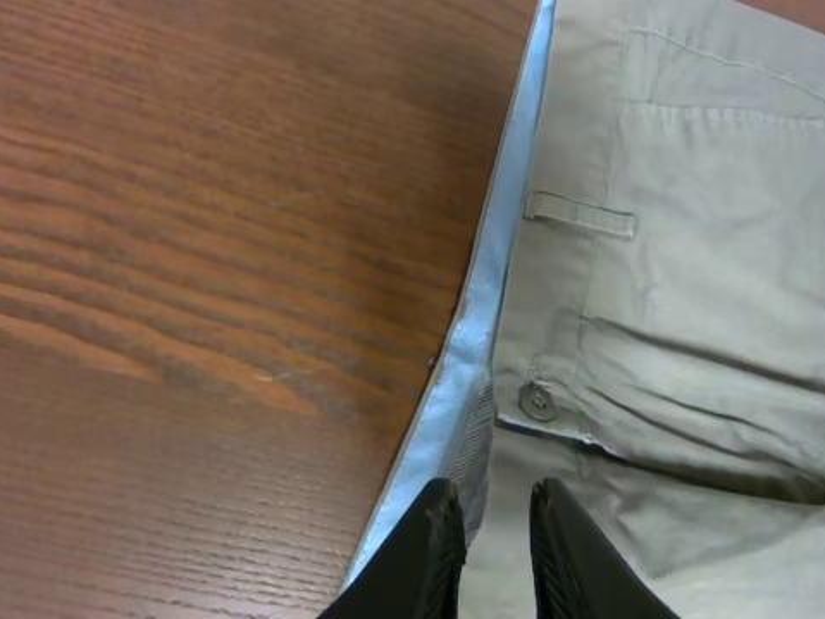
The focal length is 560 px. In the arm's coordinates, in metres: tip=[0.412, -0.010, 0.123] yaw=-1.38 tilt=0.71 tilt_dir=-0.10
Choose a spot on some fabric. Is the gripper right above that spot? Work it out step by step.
Fabric: at (770, 331)
Going straight down, the gripper lands at: (412, 465)
Error right in the image ~ 0.168 m
Error up in the image ~ 0.062 m
Image right, in the arm's axes = (cos(yaw), sin(yaw)) = (cos(-1.38), sin(-1.38)) = (0.190, -0.982)
Image up, in the arm's axes = (-sin(yaw), cos(yaw)) = (0.982, 0.190)
Move = error right * image right + error up * image up = 0.168 * (0.190, -0.982) + 0.062 * (0.982, 0.190) = (0.093, -0.153) m
Target = tip + move = (0.412, -0.010) + (0.093, -0.153) = (0.505, -0.163) m
Length of the move = sqrt(0.093**2 + (-0.153)**2) = 0.179 m
Lined up (within 0.02 m)? 0.179 >= 0.02, so no
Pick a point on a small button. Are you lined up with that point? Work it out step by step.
Small button: at (536, 402)
Going straight down, the gripper lands at: (412, 465)
Error right in the image ~ 0.051 m
Error up in the image ~ 0.026 m
Image right, in the arm's axes = (cos(yaw), sin(yaw)) = (cos(-1.38), sin(-1.38)) = (0.190, -0.982)
Image up, in the arm's axes = (-sin(yaw), cos(yaw)) = (0.982, 0.190)
Move = error right * image right + error up * image up = 0.051 * (0.190, -0.982) + 0.026 * (0.982, 0.190) = (0.035, -0.045) m
Target = tip + move = (0.412, -0.010) + (0.035, -0.045) = (0.447, -0.055) m
Length of the move = sqrt(0.035**2 + (-0.045)**2) = 0.057 m
Lined up (within 0.02 m)? 0.057 >= 0.02, so no
